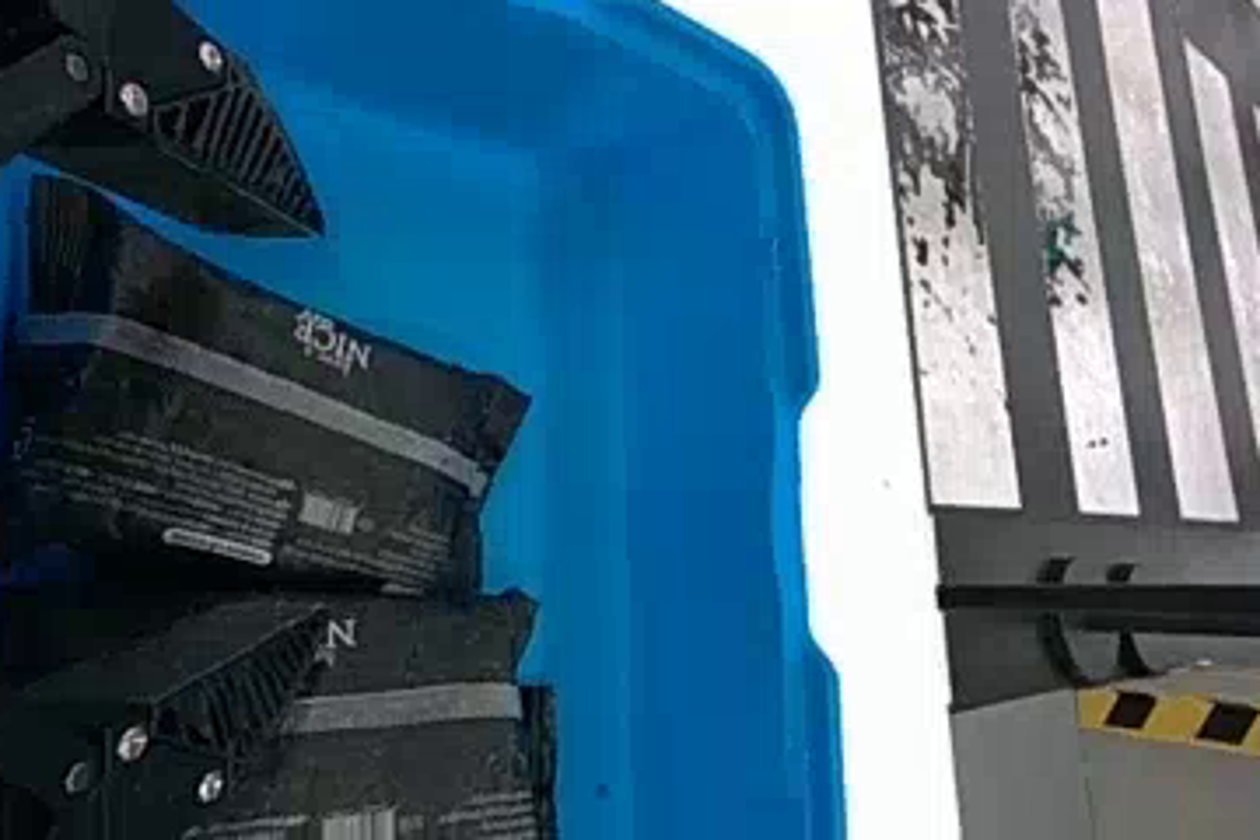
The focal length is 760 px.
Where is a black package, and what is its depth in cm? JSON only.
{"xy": [246, 432], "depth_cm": 18.3}
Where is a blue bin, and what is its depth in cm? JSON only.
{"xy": [547, 148], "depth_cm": 28.5}
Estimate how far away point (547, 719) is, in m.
0.240
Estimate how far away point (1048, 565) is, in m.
1.975
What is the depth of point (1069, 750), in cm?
188.7
